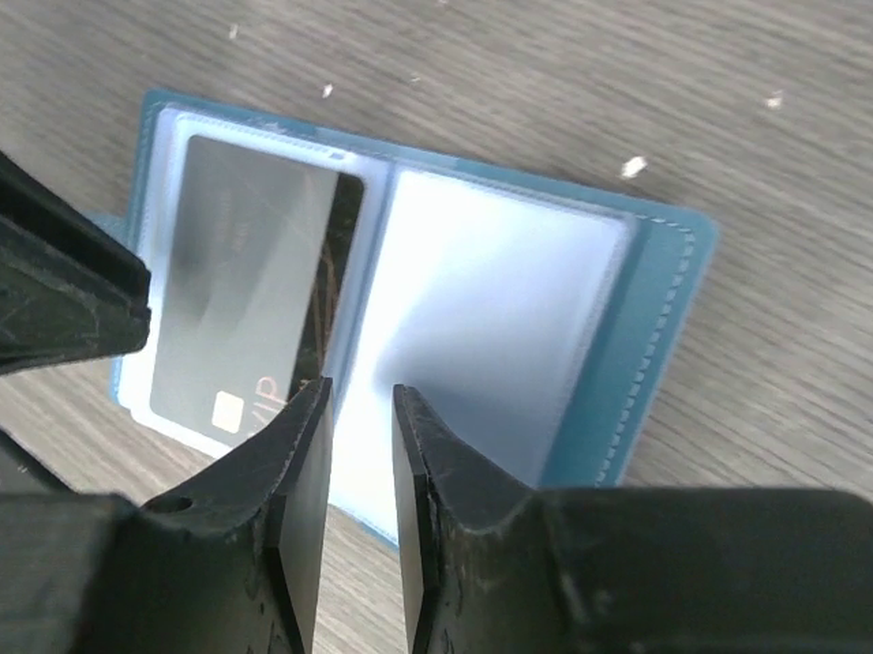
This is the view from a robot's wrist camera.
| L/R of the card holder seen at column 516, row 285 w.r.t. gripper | right |
